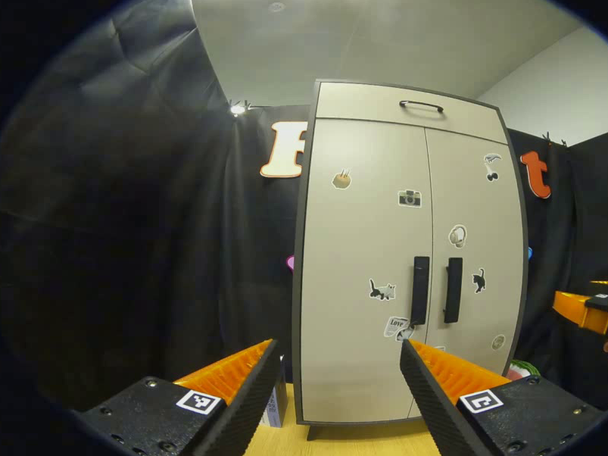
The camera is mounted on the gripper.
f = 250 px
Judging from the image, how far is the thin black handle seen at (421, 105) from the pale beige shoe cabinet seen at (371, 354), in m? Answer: about 0.666 m
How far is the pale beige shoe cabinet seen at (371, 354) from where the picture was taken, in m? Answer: about 0.397 m
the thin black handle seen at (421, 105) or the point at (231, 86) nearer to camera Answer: the thin black handle seen at (421, 105)
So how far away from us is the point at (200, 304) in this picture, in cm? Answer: about 78.0 cm
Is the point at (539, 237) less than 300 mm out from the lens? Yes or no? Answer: no
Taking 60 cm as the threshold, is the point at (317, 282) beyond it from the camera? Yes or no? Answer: no
